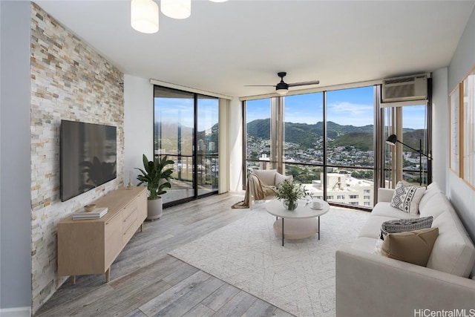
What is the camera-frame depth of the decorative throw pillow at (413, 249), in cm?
159.8
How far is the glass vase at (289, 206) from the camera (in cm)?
346.5
